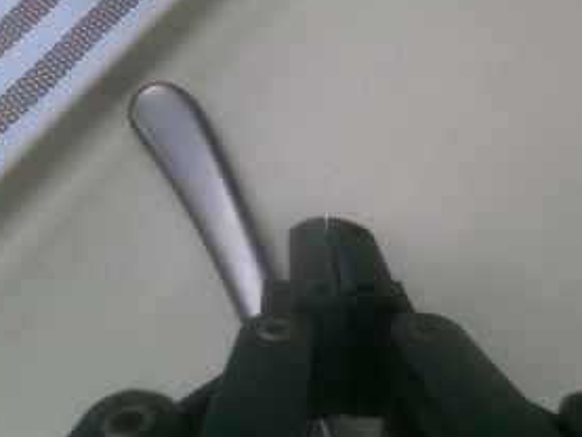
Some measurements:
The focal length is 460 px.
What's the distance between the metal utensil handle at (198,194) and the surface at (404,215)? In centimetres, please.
5.3 cm

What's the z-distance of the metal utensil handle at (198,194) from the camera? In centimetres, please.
11.6 cm

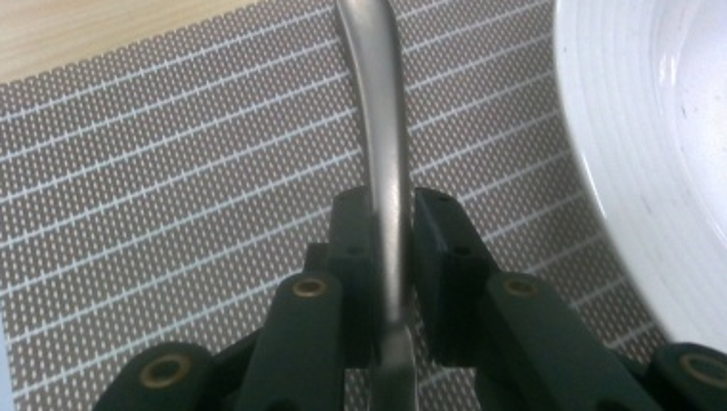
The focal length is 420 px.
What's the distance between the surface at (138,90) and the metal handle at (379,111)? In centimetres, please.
7.4 cm

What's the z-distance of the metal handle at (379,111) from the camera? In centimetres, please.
10.0 cm

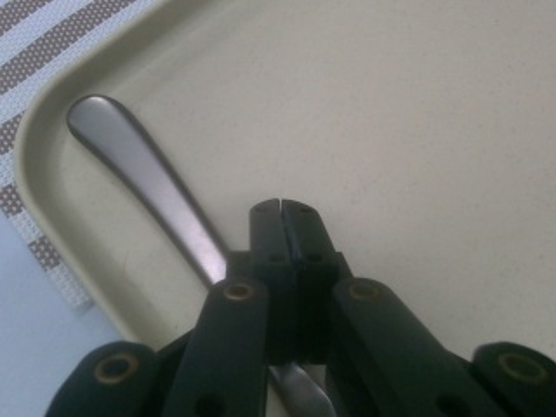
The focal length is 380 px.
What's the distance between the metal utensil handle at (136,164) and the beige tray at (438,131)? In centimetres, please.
9.7 cm

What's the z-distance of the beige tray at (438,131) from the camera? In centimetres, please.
12.6 cm

